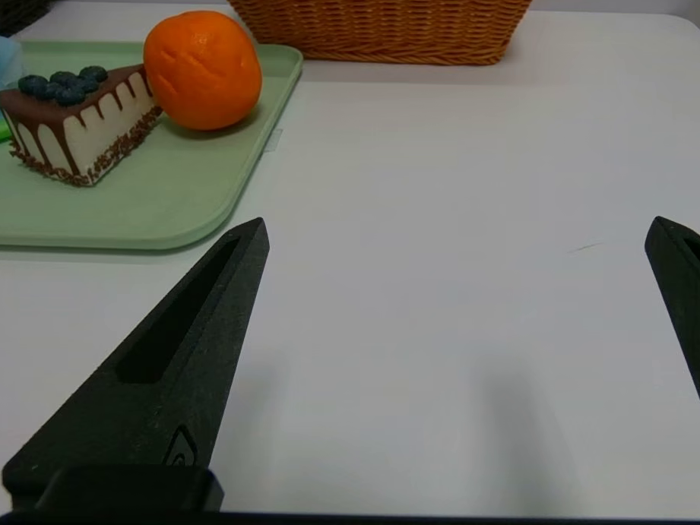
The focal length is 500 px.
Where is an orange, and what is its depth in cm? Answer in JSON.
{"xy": [197, 52], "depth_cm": 30.1}
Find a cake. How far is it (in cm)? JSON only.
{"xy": [83, 115], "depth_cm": 28.5}
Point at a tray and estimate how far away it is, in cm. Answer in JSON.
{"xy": [160, 200], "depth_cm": 29.0}
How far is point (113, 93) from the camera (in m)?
0.309
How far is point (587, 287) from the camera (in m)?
0.246
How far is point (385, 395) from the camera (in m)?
0.200
